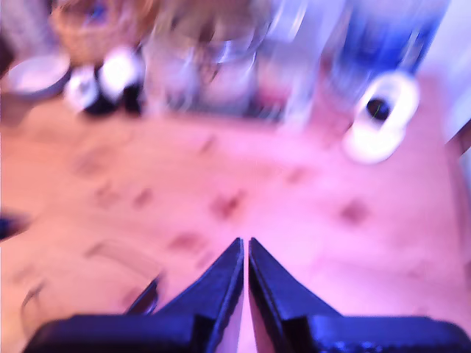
(1) Before I do anything, I need to know how wide the toy panda is. Use cm.
Solution: 13.8 centimeters
(2) what is distance of the toy panda to the camera
Use cm.
Solution: 63.7 centimeters
